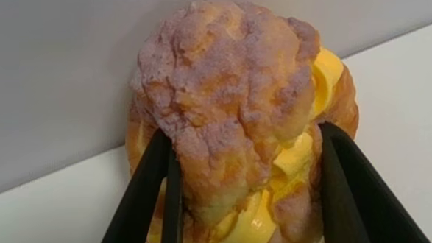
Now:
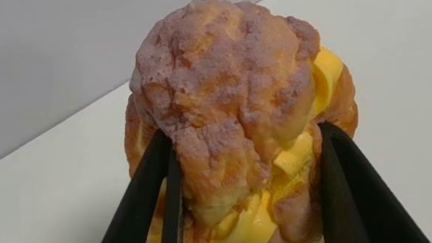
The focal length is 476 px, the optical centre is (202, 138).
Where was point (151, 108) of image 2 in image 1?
on the gripper
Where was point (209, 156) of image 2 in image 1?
moved
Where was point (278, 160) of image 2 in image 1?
moved
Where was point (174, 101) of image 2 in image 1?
moved
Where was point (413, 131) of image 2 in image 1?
out of view
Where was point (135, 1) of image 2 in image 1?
out of view
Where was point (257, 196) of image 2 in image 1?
moved
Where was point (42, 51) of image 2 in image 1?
out of view
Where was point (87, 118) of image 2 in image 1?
out of view
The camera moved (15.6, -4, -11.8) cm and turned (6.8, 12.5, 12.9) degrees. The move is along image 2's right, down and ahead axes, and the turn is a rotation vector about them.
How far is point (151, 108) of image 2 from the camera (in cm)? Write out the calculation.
Match in image 1: it moves with the camera, so can't triangulate
Depth: about 11.3 cm
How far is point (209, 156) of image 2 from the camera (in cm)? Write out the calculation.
Match in image 1: it moved, so can't triangulate
Depth: about 10.4 cm
